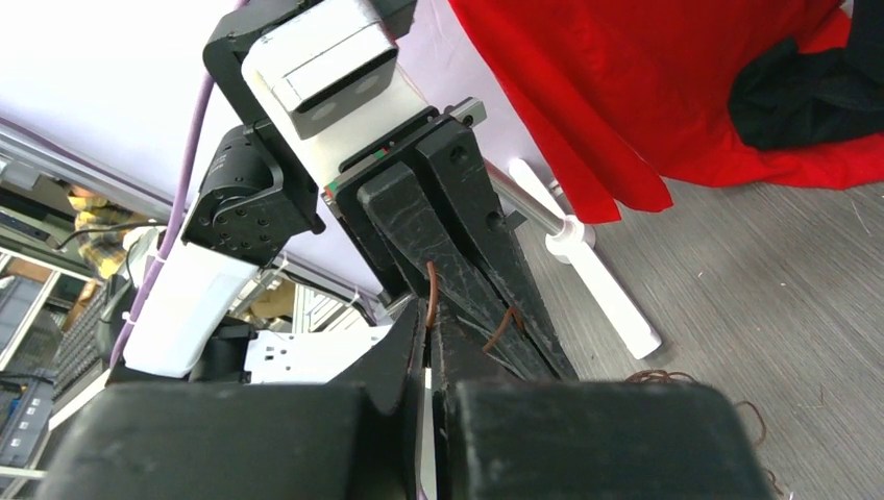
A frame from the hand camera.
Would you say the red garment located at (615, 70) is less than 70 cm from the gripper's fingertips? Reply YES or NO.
YES

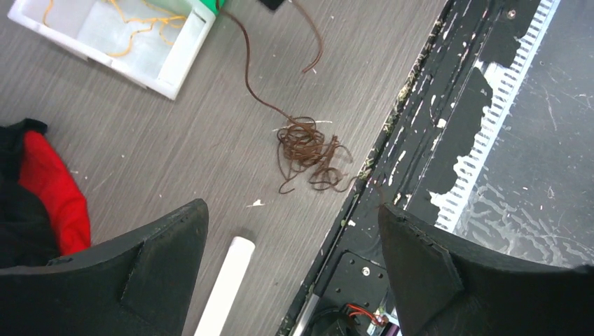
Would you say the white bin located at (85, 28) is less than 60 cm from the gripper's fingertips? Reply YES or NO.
YES

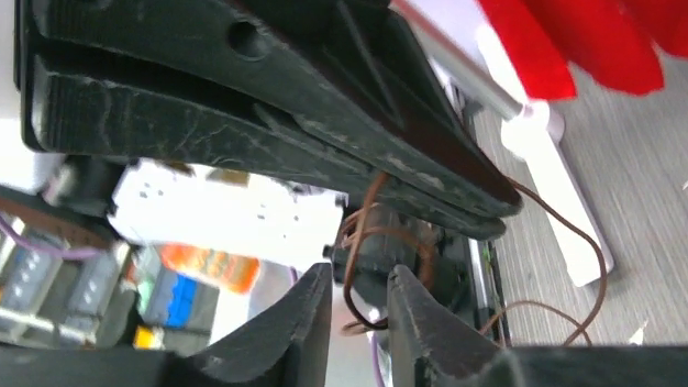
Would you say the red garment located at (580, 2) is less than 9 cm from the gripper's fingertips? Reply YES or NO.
NO

